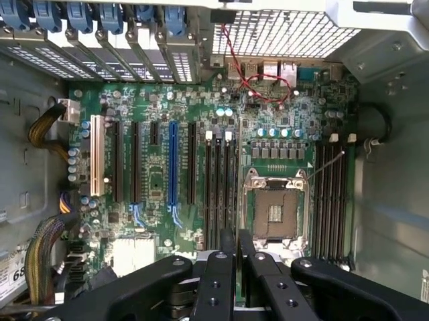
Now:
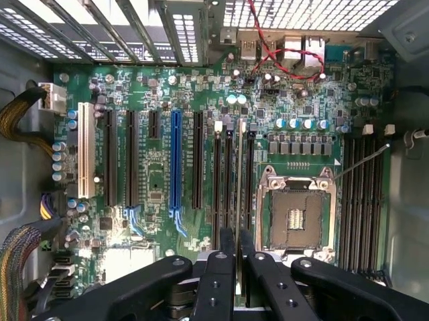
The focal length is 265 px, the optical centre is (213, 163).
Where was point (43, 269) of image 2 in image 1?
[60, 256]
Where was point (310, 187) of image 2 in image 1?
[287, 186]
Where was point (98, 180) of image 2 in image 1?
[107, 180]
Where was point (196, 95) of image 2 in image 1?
[190, 108]
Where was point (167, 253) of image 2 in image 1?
[165, 243]
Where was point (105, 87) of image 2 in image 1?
[113, 102]
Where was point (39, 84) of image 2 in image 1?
[59, 100]
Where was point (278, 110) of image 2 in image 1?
[260, 121]
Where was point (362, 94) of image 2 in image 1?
[331, 108]
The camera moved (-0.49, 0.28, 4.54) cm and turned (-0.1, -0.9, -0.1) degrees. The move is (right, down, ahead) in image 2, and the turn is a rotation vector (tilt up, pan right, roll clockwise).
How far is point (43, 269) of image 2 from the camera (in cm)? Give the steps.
Same point in image 1: (60, 256)
Lens distortion: small
Without the rotation = (60, 256) rotated by (0.1, 0.9, 0.1) degrees = (65, 254)
Parallax in x = 65 - 43 = 22 px
Pixels from centre = 65 - 213 = -148 px
Depth = (focal length * move right - pixels from centre * move ahead) / parallax = (265 * (-0.49) - (-148) * 4.54) / 22 = (-129.85 - (-671.92)) / 22 = 542.07 / 22 = 24.6 cm
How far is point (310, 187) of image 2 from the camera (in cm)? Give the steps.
Same point in image 1: (287, 186)
Lens distortion: small
Without the rotation = (287, 186) rotated by (0.1, 0.9, 0.1) degrees = (291, 186)
Parallax in x = 291 - 310 = -19 px
Pixels from centre = 291 - 213 = 78 px
Depth = (focal length * move right - pixels from centre * move ahead) / parallax = (265 * (-0.49) - 78 * 4.54) / (-19) = (-129.85 - 354.12) / (-19) = -483.97 / (-19) = 25.5 cm
